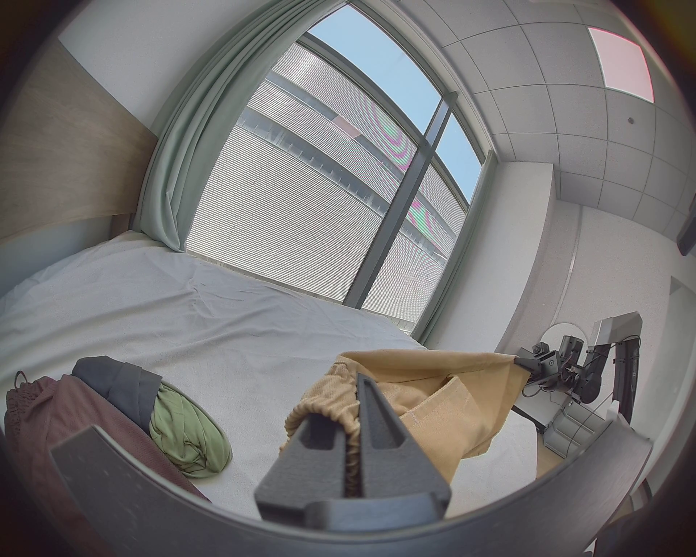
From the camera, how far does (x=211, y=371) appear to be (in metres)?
0.32

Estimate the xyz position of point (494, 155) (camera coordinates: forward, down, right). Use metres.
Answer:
(1.852, -1.695, 2.013)

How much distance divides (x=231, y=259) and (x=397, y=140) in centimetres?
162.2

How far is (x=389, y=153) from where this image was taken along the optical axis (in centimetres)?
138.5

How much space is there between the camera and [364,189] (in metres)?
1.38

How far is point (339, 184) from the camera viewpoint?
1.26m

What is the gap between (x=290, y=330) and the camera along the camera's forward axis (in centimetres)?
67.6

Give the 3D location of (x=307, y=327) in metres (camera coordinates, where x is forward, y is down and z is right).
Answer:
(0.770, 0.205, -0.170)

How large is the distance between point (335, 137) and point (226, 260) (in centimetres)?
108.5

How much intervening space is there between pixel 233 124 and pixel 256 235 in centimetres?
63.7

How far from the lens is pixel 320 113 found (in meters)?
0.99

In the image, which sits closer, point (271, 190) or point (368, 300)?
point (271, 190)

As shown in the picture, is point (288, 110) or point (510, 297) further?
point (510, 297)

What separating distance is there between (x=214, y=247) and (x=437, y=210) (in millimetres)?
1984

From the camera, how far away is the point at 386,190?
149.7 centimetres

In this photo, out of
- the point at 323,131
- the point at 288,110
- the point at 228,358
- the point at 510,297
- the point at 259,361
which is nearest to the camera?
the point at 228,358

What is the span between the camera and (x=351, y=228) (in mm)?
1444

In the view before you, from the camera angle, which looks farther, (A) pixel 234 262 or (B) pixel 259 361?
(A) pixel 234 262

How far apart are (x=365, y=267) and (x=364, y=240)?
223mm

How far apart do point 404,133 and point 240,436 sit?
2.07 meters

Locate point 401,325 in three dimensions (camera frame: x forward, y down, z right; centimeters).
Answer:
(199.4, 50.4, 59.9)

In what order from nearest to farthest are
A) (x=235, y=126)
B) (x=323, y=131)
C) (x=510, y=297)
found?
(x=235, y=126) → (x=323, y=131) → (x=510, y=297)

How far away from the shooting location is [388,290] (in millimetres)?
1728
